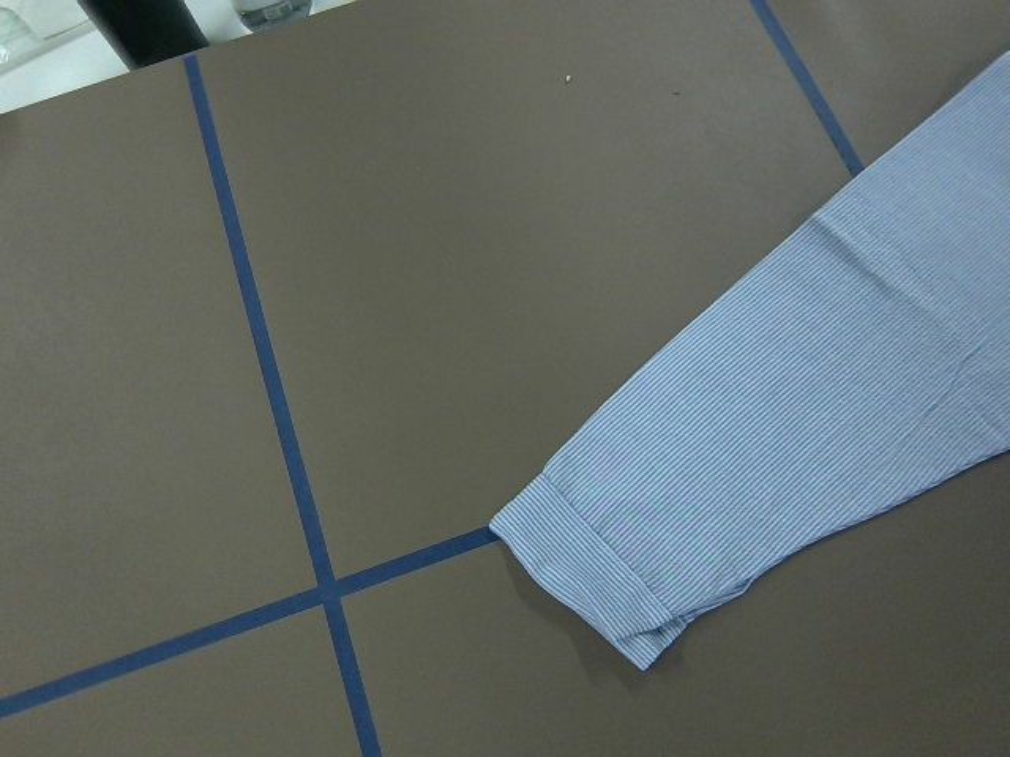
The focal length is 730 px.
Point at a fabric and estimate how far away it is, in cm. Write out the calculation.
Position in the image: (840, 382)
Opposite edges: (740, 280), (923, 489)
Size in pixels = sqrt((923 - 740)^2 + (489 - 280)^2) = 278 px
True size ≈ 16.1 cm
Depth = focal length * true size / size in pixels = 730 * 16.1 / 278 = 42.3 cm
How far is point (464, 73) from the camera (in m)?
0.517
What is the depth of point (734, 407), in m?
0.439
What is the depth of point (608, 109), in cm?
50.4
